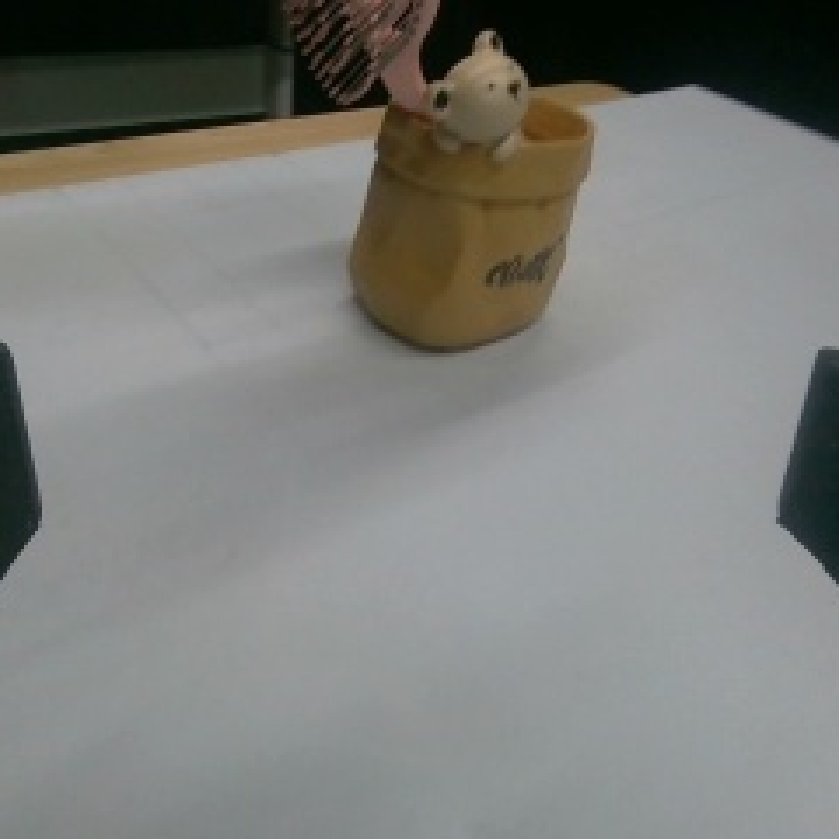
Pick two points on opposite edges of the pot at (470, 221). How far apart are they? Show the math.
Actual size ≈ 7.5 cm
Edges: (368, 194), (565, 242)
Size in the image = √((565 − 368)² + (242 − 194)²) = 203 px
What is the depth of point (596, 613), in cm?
19.9
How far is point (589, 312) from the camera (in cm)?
32.2
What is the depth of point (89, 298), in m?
0.289
